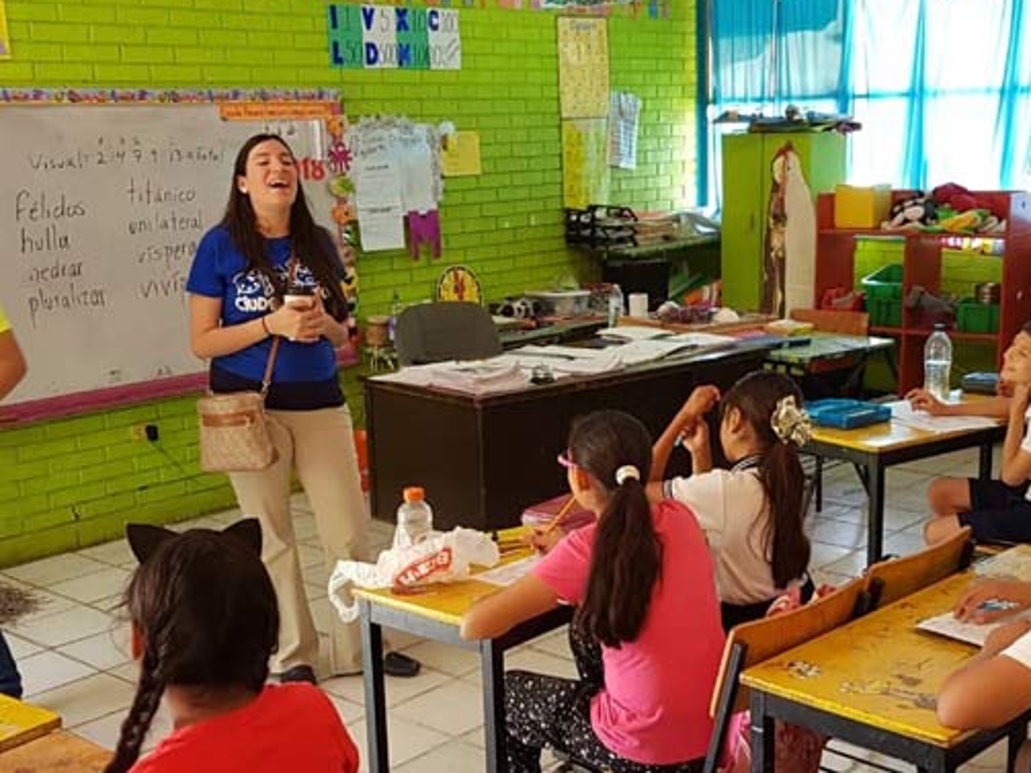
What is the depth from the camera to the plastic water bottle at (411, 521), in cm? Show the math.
Edges: (411, 486), (411, 546)
Physical size across the view ≈ 13.4 cm
Size in pixels = 546 - 486 = 60 px
Focal length ≈ 1410 px
Distance from the camera = focal length × physical size / size in pixels = 1410 × 13.4 / 60 = 314.9 cm
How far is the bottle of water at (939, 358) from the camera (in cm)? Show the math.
Edges: (939, 324), (936, 398)
Physical size across the view ≈ 29.5 cm
Size in pixels = √((939 - 936)² + (398 - 324)²) = 74 px
Distance from the camera = focal length × physical size / size in pixels = 1410 × 29.5 / 74 = 562.1 cm
